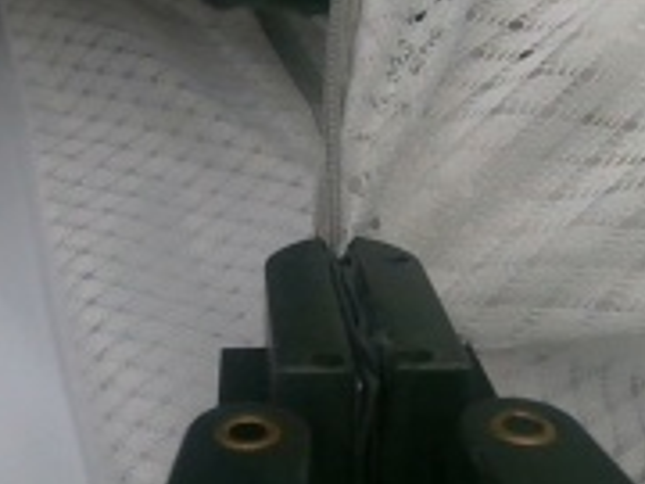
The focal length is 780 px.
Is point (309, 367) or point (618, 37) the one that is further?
point (618, 37)

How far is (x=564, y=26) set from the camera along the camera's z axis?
0.512 ft

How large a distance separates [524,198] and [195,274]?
81mm

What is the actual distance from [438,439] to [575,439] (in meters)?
0.014

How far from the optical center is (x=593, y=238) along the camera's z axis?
15.4 centimetres

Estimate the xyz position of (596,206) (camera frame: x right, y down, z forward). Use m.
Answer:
(0.053, -0.007, 0.154)

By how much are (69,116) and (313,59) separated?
6.7 cm

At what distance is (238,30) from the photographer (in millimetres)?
211

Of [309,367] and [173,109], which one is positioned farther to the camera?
[173,109]

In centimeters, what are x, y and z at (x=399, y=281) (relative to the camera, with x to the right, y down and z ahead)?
(0.9, 0.5, 9.7)

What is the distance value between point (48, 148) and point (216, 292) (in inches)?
2.43

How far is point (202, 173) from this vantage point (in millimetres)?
201

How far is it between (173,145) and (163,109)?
0.44 inches

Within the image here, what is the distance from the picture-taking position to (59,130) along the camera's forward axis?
0.674ft

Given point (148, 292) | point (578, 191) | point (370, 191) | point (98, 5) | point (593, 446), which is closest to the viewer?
point (593, 446)

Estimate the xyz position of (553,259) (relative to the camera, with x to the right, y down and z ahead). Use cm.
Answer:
(4.5, 0.4, 15.5)

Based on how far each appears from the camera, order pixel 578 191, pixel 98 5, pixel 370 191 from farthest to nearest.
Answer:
1. pixel 98 5
2. pixel 578 191
3. pixel 370 191

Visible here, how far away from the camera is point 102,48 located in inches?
8.37

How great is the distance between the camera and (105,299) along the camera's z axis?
18.7 centimetres

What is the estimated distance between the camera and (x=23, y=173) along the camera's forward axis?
0.202m

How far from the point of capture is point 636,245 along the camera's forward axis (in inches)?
6.09

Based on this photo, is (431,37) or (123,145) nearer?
(431,37)
